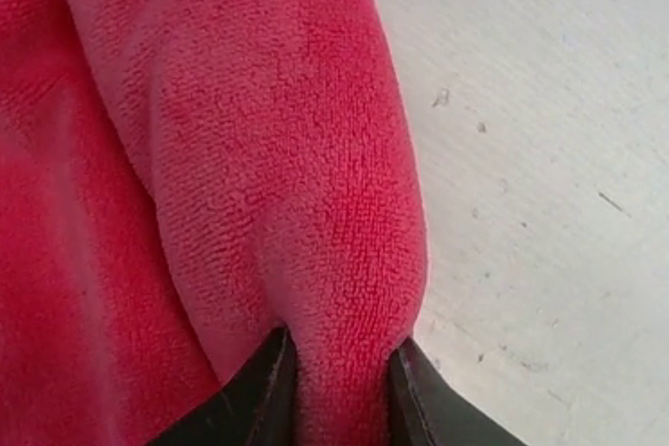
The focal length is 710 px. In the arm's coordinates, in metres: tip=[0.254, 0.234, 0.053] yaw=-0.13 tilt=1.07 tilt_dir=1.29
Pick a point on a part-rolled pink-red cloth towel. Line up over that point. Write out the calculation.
Part-rolled pink-red cloth towel: pixel (53, 193)
Where the gripper would land: (342, 348)
Offset right in the image ≈ -0.063 m
Offset up in the image ≈ 0.037 m
Image right, in the arm's axes = (cos(yaw), sin(yaw)) = (cos(-0.13), sin(-0.13)) = (0.992, -0.130)
Image up, in the arm's axes = (-sin(yaw), cos(yaw)) = (0.130, 0.992)
Move = offset right * image right + offset up * image up = -0.063 * (0.992, -0.130) + 0.037 * (0.130, 0.992) = (-0.058, 0.045) m
Target = tip + move = (0.254, 0.234) + (-0.058, 0.045) = (0.196, 0.279) m
Distance to move = sqrt((-0.058)^2 + 0.045^2) = 0.073 m
Lined up before the move (within 0.02 m)? 0.073 >= 0.02, so no
